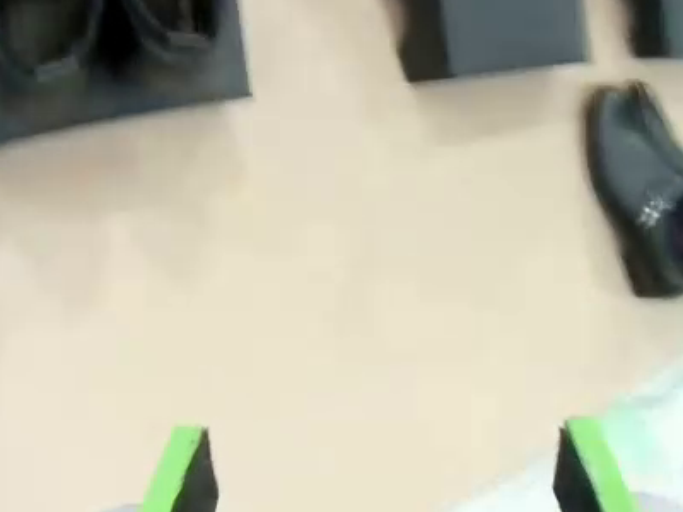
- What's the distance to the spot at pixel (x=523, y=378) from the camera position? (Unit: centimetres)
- The camera is 60.3 centimetres from the spot at pixel (x=523, y=378).
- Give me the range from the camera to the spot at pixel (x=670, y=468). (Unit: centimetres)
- Depth: 89.0 centimetres.
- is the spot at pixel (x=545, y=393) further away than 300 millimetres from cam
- yes
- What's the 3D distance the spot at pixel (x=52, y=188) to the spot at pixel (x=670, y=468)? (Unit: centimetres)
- About 97.9 centimetres, straight-line.
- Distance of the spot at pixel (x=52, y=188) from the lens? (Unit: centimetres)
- Its depth is about 41.7 centimetres.
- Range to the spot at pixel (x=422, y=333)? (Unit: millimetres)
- Looks like 552 millimetres.
